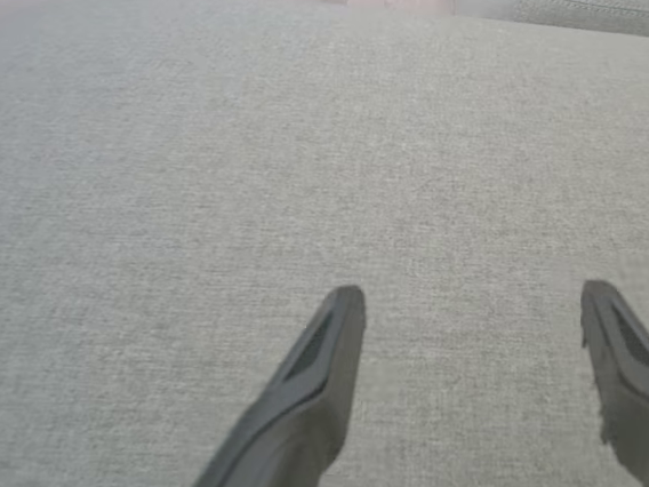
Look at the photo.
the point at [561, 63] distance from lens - 32.9 cm
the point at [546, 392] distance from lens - 16.7 cm
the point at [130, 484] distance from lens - 16.7 cm
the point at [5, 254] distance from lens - 23.2 cm
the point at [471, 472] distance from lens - 15.5 cm
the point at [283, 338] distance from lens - 19.2 cm
